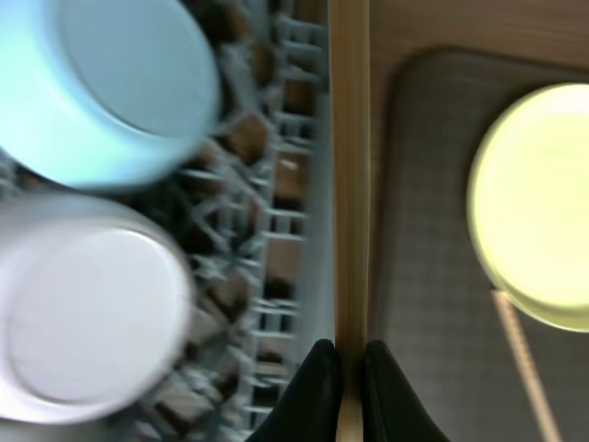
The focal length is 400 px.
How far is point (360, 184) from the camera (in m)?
0.079
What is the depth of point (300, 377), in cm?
7.4
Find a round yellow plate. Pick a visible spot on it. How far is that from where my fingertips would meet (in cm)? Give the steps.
Where the fingertips would meet: pixel (340, 363), depth ≈ 9.5 cm
Round yellow plate: pixel (584, 206), depth ≈ 31.5 cm
Ahead = object depth − fingertip depth = 31.5 − 9.5 = 22.0 cm
Right of the fingertips ≈ 19.2 cm
Down from the fingertips ≈ -4.6 cm
Distance = √(ahead² + right² + down²) = √(22.0² + 19.2² + (-4.6)²) = 29.6 cm
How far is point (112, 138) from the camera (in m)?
0.172
